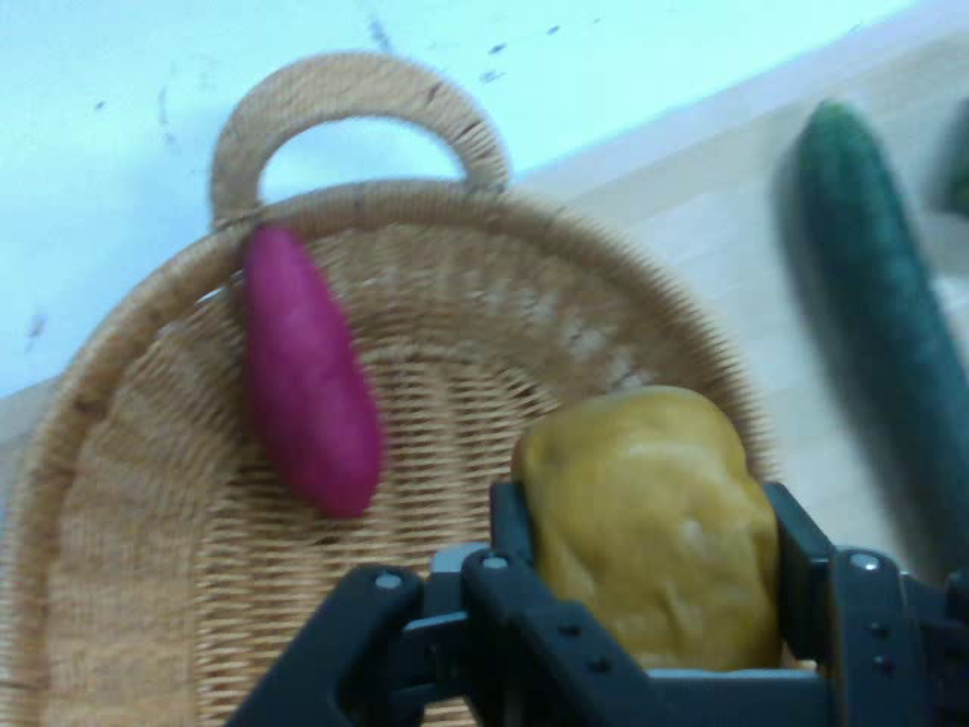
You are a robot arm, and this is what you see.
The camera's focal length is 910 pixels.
Operator: Would the gripper, opening to 80 millimeters, be too small for the purple sweet potato?
Robot: No.
Operator: To place the cucumber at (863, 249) at the yellow vegetable, which direction across the image would it travel, left or right?
Robot: Left.
Operator: relative to the cucumber, is the purple sweet potato left or right in the picture?
Robot: Left.
